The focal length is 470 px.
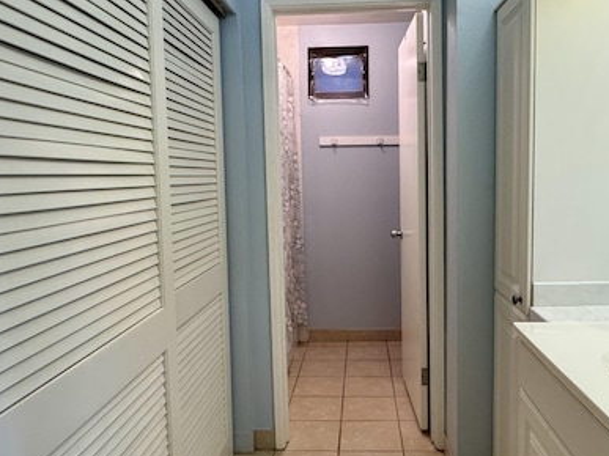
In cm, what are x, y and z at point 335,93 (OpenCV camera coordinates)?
(24, -101, 348)

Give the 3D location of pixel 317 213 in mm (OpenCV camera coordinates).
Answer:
(107, -119, 3604)

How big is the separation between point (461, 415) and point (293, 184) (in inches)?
75.9

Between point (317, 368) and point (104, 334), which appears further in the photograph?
point (317, 368)

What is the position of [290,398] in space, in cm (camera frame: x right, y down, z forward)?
(-7, 99, 277)

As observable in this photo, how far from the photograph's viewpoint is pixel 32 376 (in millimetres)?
844

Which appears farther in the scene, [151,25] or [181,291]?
[181,291]

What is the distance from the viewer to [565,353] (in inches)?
41.4

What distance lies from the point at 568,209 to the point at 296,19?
1909 mm

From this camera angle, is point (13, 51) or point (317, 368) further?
point (317, 368)

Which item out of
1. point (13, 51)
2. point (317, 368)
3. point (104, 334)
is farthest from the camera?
point (317, 368)

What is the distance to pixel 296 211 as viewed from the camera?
3.43m

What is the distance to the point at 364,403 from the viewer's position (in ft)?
8.66

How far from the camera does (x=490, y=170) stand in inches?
68.7

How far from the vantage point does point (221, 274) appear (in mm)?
2039

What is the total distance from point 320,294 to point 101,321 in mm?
2697

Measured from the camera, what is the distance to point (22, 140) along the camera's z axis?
82 centimetres

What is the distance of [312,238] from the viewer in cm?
363

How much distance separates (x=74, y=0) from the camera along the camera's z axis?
0.96 meters

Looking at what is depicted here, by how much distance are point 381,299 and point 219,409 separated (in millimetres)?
1858

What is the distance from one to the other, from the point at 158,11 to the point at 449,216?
1.28 meters

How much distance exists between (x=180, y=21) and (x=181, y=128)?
36 centimetres

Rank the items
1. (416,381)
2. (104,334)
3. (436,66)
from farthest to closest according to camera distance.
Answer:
(416,381)
(436,66)
(104,334)
